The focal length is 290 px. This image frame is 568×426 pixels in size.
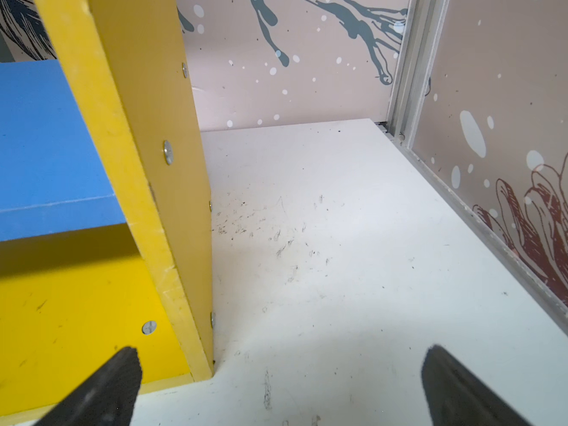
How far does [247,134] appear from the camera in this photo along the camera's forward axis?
448 millimetres

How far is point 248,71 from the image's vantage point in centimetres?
43.4

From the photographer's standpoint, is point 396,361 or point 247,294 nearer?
point 396,361

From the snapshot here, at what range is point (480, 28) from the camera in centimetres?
32.2

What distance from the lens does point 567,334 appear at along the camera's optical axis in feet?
0.71

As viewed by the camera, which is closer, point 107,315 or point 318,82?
point 107,315

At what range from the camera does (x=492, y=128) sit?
32.6cm

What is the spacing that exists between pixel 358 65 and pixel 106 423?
0.49 meters

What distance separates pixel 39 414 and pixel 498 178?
1.466 ft

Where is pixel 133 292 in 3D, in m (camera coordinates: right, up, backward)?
(-0.118, -0.057, -0.228)

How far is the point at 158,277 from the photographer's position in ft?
0.42

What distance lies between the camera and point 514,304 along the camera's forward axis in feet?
0.77

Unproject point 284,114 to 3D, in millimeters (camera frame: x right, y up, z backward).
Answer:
(0, 158, -480)

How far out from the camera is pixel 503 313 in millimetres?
229

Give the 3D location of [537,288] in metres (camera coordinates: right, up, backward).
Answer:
(0.259, -0.072, -0.299)

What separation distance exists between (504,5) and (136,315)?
17.32 inches

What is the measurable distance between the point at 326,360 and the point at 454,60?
15.00 inches

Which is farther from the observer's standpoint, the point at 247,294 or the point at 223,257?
the point at 223,257

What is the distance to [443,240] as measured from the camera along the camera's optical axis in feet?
0.93

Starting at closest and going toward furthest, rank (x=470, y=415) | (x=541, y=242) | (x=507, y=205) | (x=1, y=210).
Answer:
(x=470, y=415), (x=1, y=210), (x=541, y=242), (x=507, y=205)

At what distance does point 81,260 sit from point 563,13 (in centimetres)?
45.9

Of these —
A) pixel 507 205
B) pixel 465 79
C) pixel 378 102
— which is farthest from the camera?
pixel 378 102

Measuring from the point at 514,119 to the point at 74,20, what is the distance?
37.5cm
